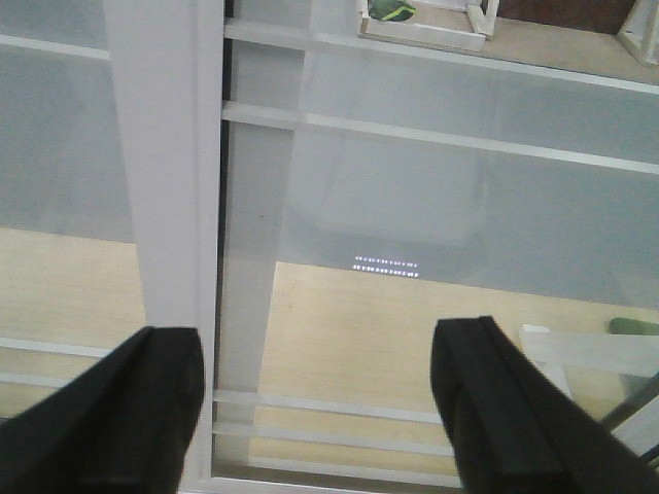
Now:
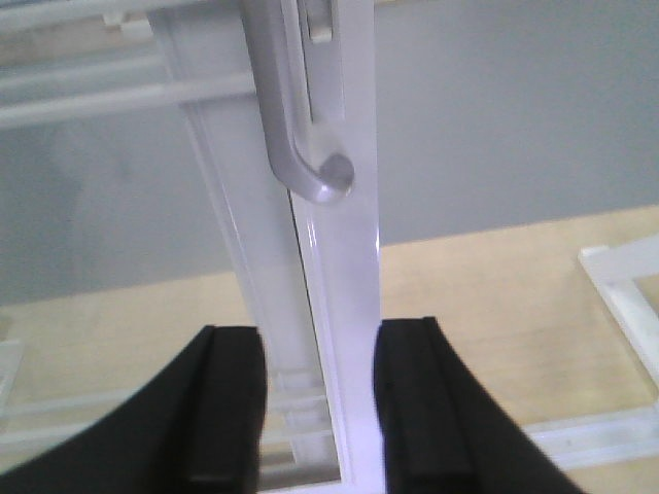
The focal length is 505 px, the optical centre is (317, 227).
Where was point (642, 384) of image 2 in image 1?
hidden
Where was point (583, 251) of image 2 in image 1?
[524, 326]
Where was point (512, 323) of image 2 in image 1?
hidden
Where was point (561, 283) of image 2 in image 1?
hidden
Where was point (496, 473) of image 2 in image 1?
on the gripper
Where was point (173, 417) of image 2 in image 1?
on the gripper
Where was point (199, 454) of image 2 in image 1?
on the gripper
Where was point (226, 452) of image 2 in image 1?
on the gripper
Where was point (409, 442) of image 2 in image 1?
on the gripper
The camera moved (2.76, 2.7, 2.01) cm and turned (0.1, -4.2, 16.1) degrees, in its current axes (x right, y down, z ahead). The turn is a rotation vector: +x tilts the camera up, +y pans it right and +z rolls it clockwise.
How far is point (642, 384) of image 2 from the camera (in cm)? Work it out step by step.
In image 1: hidden, so can't triangulate
Depth ≈ 100.5 cm
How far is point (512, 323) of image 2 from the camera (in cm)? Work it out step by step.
In image 1: hidden, so can't triangulate
Depth ≈ 112.4 cm
